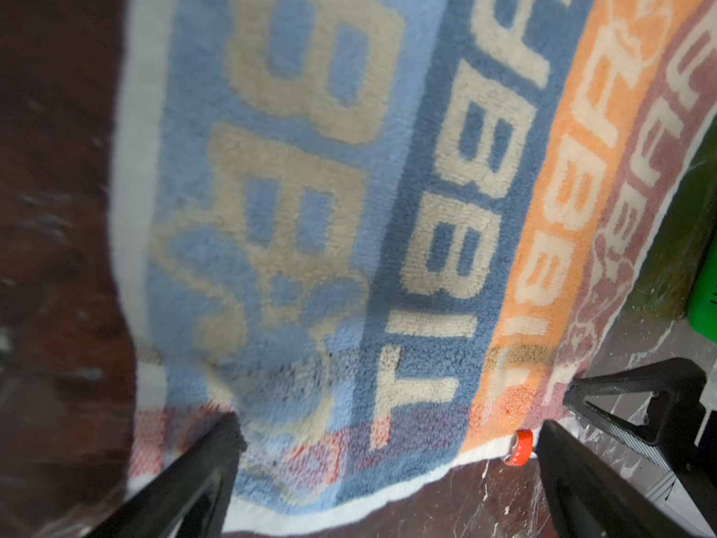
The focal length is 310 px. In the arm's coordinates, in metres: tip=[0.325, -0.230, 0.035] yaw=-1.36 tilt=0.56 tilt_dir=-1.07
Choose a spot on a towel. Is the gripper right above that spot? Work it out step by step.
Towel: pixel (398, 174)
Going straight down, the gripper lands at: (355, 399)
Offset right in the picture ≈ 0.017 m
Offset up in the picture ≈ 0.073 m
Picture right, in the arm's axes = (cos(yaw), sin(yaw)) = (cos(-1.36), sin(-1.36)) = (0.209, -0.978)
Picture up, in the arm's axes = (-sin(yaw), cos(yaw)) = (0.978, 0.209)
Move = offset right · picture right + offset up · picture up = 0.017 · (0.209, -0.978) + 0.073 · (0.978, 0.209) = (0.075, -0.001) m
Goal = tip + move = (0.325, -0.230) + (0.075, -0.001) = (0.400, -0.231) m
Distance to move = √(0.075² + (-0.001)²) = 0.075 m
Lined up (within 0.02 m)? 0.075 ≥ 0.02, so no
